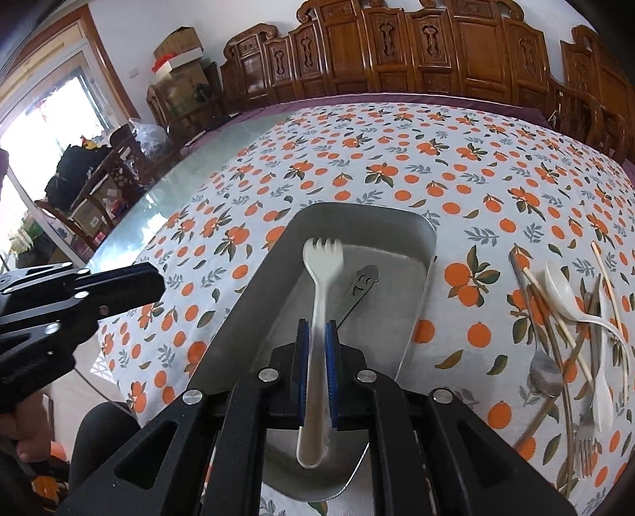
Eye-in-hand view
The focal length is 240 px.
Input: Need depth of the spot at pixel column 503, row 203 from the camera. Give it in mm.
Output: Looks like 222 mm.
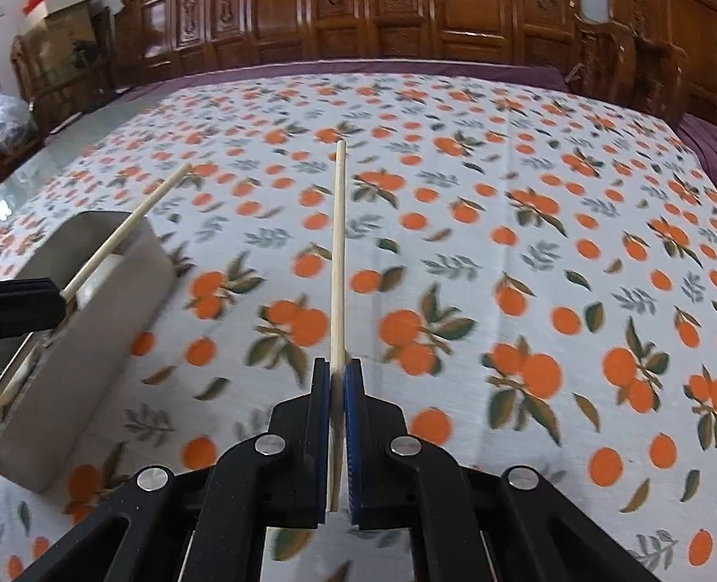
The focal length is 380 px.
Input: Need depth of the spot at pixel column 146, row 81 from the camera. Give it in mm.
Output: Looks like 1452 mm.
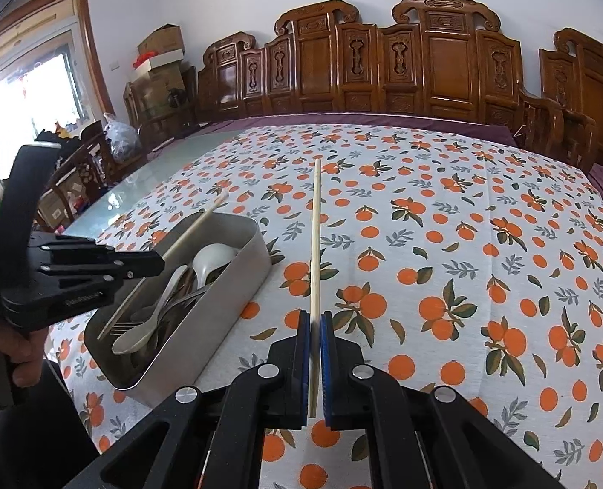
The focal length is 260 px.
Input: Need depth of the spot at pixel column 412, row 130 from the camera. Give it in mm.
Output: Looks like 559 mm.
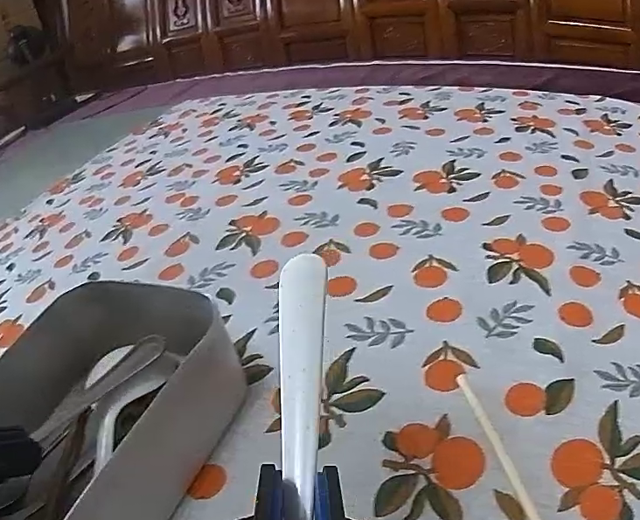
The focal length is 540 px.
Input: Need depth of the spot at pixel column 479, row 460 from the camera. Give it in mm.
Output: Looks like 214 mm.
